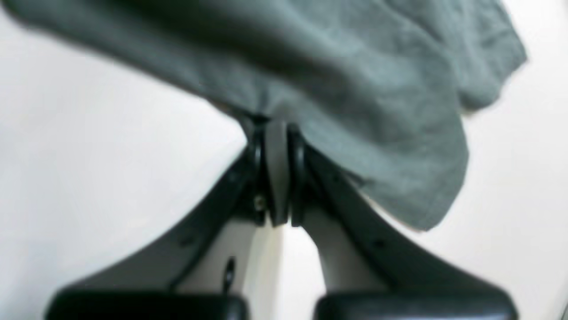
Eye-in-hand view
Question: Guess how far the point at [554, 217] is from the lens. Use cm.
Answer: 20.2

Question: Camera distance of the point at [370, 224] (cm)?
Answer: 6.5

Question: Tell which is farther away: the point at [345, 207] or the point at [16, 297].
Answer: point at [16, 297]

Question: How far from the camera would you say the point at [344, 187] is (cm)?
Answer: 8.0

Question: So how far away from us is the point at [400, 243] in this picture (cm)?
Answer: 5.9

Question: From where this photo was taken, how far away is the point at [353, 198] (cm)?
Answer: 7.5

